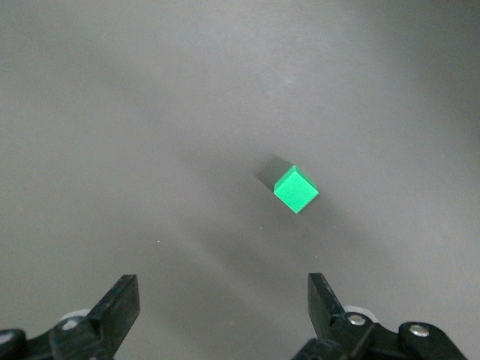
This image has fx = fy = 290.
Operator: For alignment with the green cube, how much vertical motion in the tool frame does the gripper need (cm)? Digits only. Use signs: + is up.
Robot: +4.2
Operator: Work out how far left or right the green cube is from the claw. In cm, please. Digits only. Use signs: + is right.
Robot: +6.9
